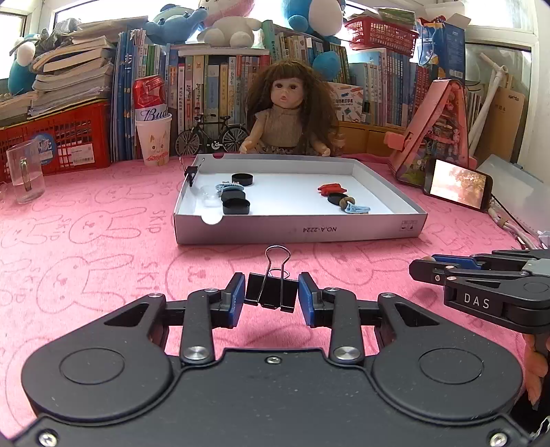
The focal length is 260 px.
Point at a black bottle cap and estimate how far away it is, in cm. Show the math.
Pixel: (243, 179)
Endpoints: (231, 179), (252, 179)
Apparent size = 252 - 231 = 21 px
Actual size ≈ 3.2 cm
Depth = focal length · actual size / apparent size = 260 · 3.2 / 21 = 39.6 cm
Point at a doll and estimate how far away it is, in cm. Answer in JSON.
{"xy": [291, 109], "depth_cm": 47.5}
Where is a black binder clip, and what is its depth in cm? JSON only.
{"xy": [272, 292], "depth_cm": 15.2}
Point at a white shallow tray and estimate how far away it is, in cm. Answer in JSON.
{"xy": [287, 204], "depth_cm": 35.2}
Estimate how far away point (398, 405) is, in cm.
3.9
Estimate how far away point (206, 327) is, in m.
0.073
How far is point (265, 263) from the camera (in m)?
0.236
